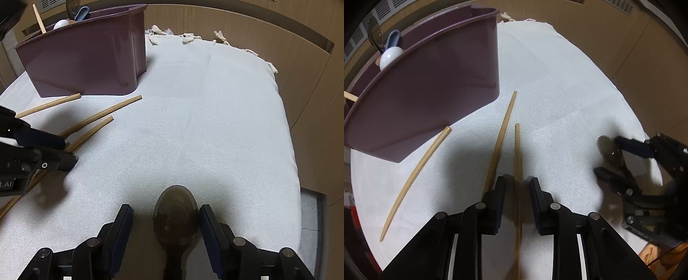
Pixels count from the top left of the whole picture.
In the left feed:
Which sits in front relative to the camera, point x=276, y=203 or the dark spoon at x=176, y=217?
The dark spoon at x=176, y=217, it seems.

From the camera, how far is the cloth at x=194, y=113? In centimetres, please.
Looks like 18.7 centimetres.

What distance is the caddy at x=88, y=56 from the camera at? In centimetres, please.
The depth is 16.6 centimetres.

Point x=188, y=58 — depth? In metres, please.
0.274 metres.

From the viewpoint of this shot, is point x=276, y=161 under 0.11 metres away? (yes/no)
no

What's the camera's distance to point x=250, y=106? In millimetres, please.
Approximately 199 millimetres.

